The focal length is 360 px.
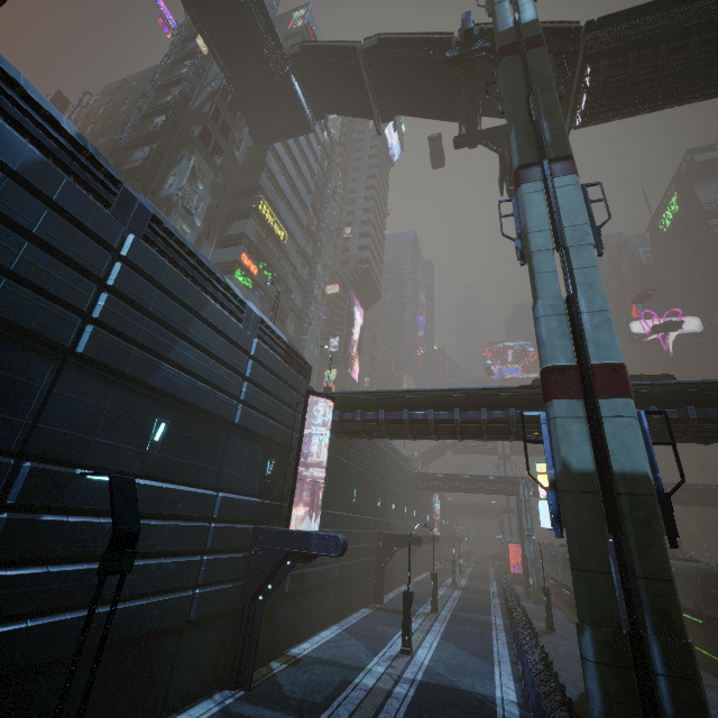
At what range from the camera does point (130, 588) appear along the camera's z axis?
8984 millimetres

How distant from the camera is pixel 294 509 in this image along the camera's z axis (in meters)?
16.9

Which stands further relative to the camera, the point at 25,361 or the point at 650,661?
the point at 650,661

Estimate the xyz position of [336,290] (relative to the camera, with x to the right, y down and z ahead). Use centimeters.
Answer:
(-391, -1172, 6097)

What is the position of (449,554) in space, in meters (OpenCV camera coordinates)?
(19.86, 43.05, 78.94)

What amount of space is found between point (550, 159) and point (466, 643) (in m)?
24.0

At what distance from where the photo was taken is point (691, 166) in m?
76.9

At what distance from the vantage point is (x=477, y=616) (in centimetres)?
2617

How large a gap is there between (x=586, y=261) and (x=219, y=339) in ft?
42.1

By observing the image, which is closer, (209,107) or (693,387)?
(693,387)

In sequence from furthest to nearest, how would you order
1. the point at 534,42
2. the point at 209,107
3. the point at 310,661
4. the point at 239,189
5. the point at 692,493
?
the point at 692,493, the point at 239,189, the point at 209,107, the point at 534,42, the point at 310,661

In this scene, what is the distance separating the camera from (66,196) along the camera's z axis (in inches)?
318

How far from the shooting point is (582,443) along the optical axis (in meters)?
9.84

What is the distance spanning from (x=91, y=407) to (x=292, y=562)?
8.78 metres

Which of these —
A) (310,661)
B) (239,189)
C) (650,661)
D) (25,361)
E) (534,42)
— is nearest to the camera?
(25,361)

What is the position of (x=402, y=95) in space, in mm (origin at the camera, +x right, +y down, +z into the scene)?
(3256, -19832, 27062)

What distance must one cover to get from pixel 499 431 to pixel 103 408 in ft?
54.5

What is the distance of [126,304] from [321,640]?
18.0 metres

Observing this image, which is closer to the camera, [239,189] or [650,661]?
[650,661]

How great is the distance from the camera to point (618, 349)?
1063 centimetres

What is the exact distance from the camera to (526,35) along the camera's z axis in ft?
59.8

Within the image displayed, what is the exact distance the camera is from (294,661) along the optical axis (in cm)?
1485

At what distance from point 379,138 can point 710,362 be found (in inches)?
3270
